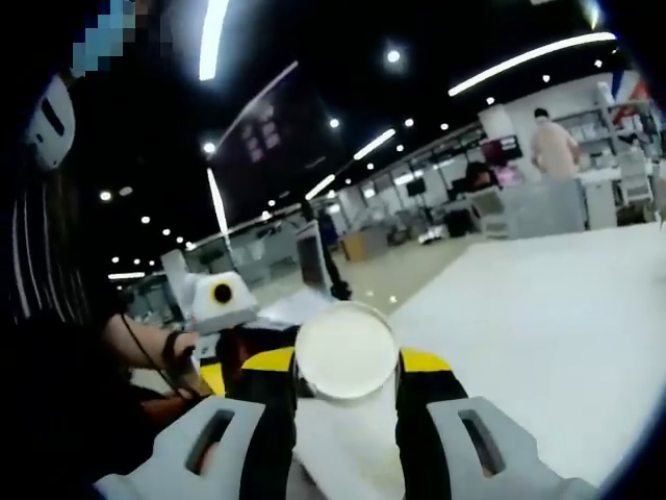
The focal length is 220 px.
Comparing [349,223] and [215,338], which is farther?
[349,223]

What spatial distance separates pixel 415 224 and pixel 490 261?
4.603 m

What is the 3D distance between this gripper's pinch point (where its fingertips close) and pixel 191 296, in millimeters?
201

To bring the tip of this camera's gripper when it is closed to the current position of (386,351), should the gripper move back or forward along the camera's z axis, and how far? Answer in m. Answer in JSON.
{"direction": "back", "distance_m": 0.033}

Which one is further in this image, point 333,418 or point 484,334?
point 484,334

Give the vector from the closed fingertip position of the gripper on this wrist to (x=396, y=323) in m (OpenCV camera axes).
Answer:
(0.161, 0.170, 0.551)

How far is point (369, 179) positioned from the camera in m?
5.639

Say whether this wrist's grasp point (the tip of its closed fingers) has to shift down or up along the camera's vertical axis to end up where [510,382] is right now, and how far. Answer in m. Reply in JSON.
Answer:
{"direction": "down", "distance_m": 0.177}

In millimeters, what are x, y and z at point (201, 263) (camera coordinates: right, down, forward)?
(-4105, 261, 5419)

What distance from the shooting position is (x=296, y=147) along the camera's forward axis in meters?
0.551

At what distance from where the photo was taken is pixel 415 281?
305.8 centimetres

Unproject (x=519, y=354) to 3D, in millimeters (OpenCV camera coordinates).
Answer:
(356, 204, 306)

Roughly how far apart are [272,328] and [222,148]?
80.5 cm

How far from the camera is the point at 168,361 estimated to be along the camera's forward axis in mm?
224

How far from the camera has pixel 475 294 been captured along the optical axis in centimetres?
62.5

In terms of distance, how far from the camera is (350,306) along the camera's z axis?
110mm

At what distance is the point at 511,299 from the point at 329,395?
0.639 meters

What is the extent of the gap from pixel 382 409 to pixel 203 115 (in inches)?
124.35

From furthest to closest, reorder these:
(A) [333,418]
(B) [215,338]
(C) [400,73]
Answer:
(C) [400,73] > (A) [333,418] > (B) [215,338]

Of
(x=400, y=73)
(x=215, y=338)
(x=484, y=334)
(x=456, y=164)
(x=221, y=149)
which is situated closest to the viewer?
(x=215, y=338)

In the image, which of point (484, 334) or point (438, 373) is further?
point (484, 334)

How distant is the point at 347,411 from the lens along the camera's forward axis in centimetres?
37.7

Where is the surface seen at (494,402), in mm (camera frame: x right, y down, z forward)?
(256, 252, 244)

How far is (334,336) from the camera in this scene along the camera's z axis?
100 millimetres

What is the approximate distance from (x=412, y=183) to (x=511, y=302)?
4.580 meters

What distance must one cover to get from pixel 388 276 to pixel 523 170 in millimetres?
2783

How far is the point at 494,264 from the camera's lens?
0.758 meters
